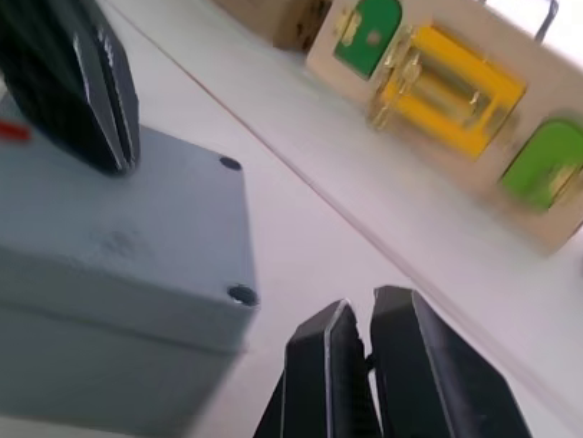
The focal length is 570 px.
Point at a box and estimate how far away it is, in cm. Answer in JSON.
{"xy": [96, 296], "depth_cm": 11.4}
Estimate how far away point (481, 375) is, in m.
0.074
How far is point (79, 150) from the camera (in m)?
0.134
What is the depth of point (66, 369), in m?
0.124
